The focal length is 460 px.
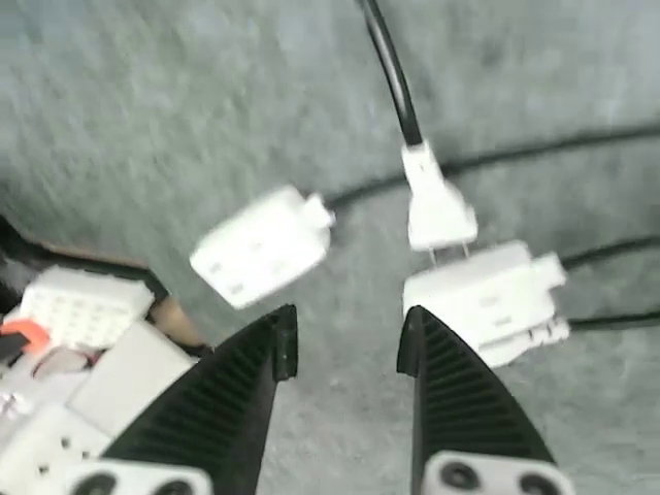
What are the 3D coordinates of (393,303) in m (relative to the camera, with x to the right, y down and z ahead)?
(0.023, 0.023, 0.197)

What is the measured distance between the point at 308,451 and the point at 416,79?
0.716 ft

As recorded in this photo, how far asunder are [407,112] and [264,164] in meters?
0.059

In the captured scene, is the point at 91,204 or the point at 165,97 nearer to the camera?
the point at 165,97

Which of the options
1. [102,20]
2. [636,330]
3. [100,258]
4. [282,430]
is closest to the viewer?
[102,20]

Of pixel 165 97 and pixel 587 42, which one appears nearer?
pixel 587 42

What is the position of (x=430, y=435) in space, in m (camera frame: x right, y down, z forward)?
(0.016, 0.034, 0.084)

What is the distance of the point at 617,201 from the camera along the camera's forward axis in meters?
0.153

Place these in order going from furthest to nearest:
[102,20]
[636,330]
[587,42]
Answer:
[636,330], [102,20], [587,42]

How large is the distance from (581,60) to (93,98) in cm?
16.3

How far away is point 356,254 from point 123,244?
0.106m

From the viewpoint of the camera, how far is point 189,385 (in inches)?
3.76

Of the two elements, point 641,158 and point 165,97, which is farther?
point 165,97

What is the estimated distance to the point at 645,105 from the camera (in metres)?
0.135

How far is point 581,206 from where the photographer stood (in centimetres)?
15.6

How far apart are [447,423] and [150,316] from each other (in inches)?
7.11

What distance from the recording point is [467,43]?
0.445ft

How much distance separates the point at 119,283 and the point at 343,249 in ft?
0.359

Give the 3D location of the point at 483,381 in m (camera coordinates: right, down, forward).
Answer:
(0.031, 0.029, 0.102)

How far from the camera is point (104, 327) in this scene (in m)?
0.219

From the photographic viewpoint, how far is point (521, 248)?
164mm

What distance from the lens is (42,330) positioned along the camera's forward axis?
0.755ft

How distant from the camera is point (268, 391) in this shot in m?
0.110
